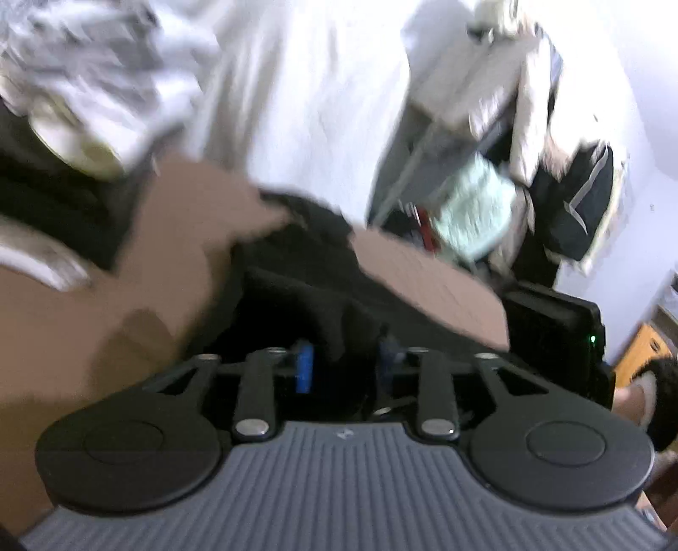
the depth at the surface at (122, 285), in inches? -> 9.4
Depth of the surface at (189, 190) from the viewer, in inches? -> 18.1
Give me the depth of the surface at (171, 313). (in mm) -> 253
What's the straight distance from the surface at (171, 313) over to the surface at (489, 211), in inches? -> 50.4
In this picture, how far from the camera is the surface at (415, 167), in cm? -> 111.1
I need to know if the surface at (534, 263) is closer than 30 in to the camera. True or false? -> false
